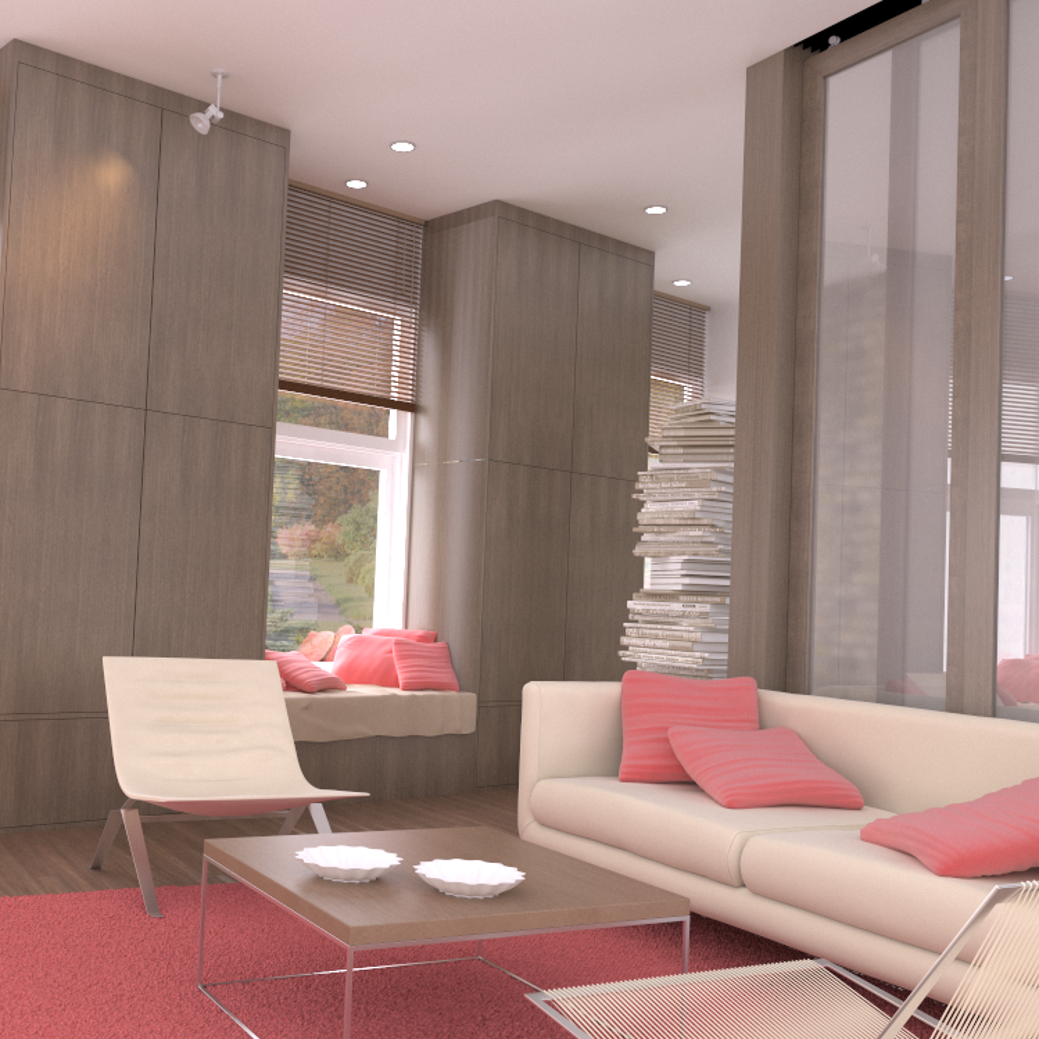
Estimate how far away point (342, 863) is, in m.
2.80
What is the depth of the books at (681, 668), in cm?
603.3
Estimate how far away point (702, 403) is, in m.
6.13
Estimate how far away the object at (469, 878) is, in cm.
272.9
